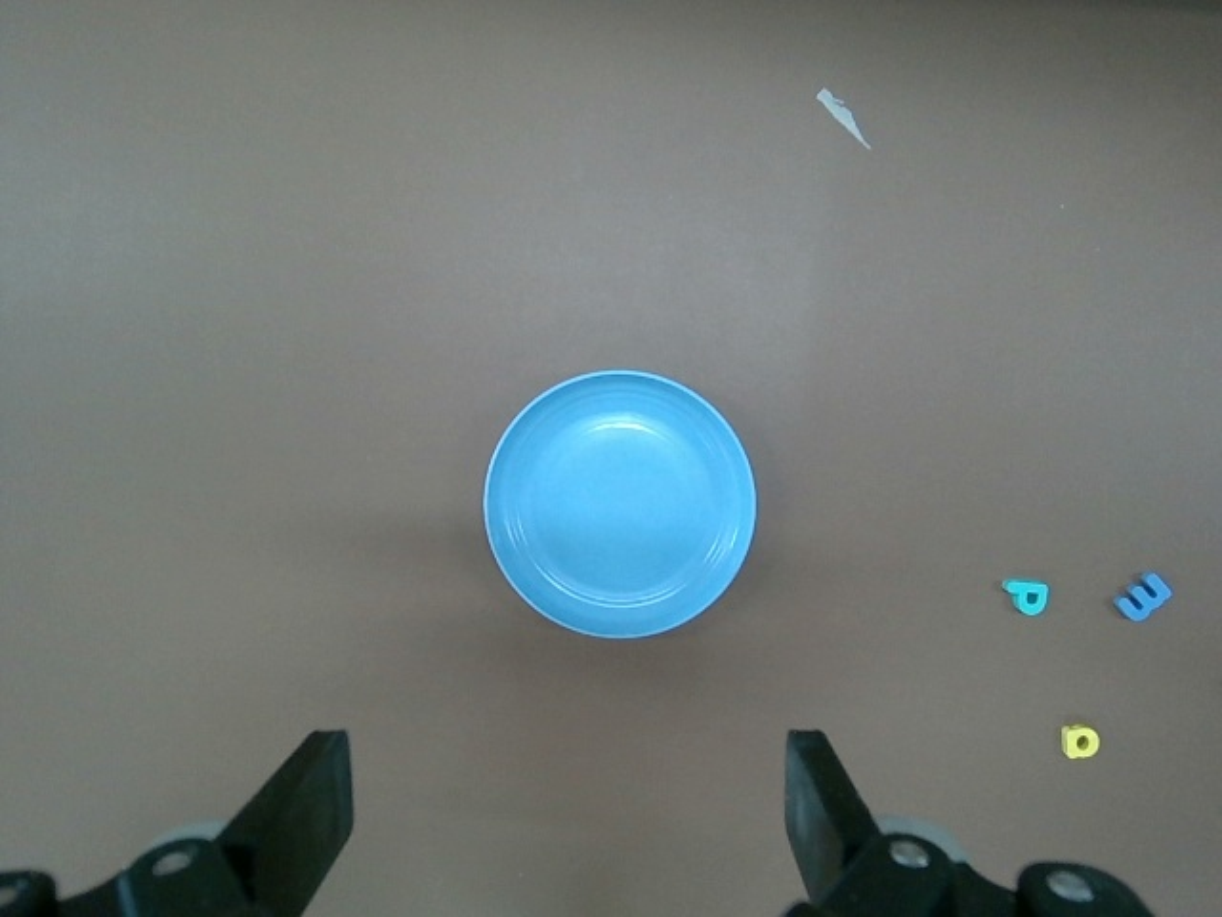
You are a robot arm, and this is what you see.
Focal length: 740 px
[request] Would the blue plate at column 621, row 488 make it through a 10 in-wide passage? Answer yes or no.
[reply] Yes
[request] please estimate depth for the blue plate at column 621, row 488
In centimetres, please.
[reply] ~55.6 cm
